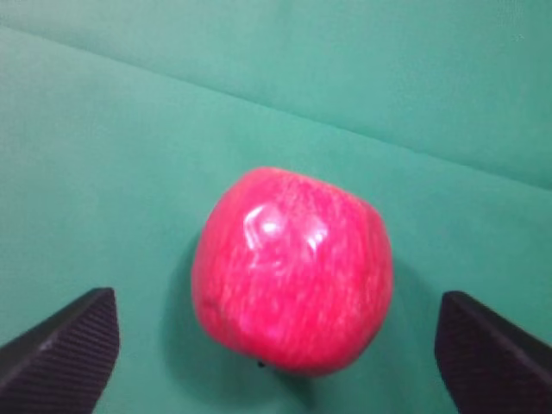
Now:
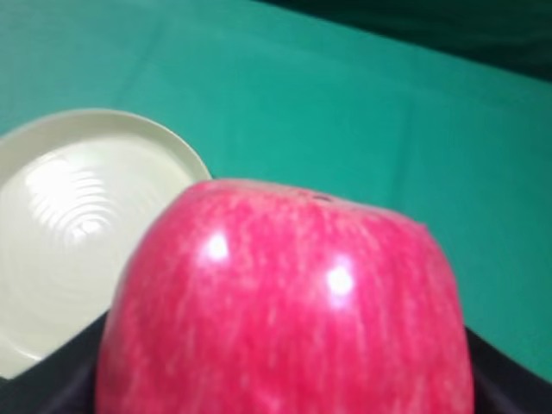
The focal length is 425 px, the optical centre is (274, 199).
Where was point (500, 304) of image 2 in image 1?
out of view
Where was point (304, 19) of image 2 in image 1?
out of view
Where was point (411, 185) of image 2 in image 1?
out of view
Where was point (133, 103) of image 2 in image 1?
out of view
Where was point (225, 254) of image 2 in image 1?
moved
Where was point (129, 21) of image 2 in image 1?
out of view
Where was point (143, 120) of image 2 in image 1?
out of view
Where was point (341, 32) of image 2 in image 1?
out of view
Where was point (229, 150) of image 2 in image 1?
out of view
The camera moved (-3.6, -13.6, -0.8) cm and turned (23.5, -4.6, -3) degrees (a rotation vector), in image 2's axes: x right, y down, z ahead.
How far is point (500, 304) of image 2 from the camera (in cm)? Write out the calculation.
Same point in image 1: out of view, so can't triangulate
Estimated depth ~ 28.1 cm
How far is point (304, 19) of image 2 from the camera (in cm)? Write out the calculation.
Same point in image 1: out of view, so can't triangulate
Estimated depth ~ 39.4 cm
